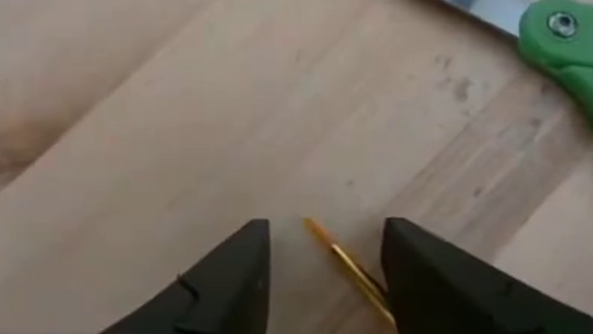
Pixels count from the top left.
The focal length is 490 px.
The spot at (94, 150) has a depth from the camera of 10.1 centimetres.
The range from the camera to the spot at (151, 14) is 10.6 centimetres.
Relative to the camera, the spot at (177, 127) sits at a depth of 10.2 centimetres.
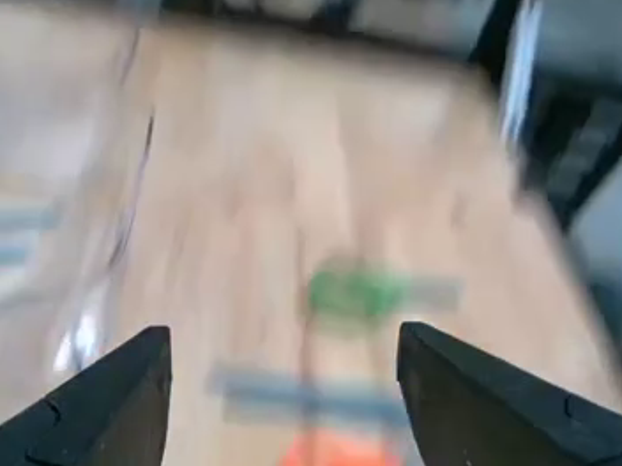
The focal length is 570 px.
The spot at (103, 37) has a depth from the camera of 60.8 centimetres.
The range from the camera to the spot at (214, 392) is 34.3 centimetres.
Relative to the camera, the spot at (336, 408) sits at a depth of 36.0 centimetres.
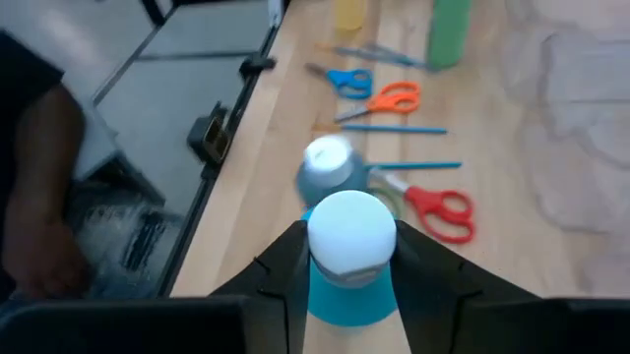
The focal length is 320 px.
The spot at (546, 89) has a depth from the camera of 39.6 centimetres.
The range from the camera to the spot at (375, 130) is 40.4 centimetres.
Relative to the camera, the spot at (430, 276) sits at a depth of 7.2 centimetres.
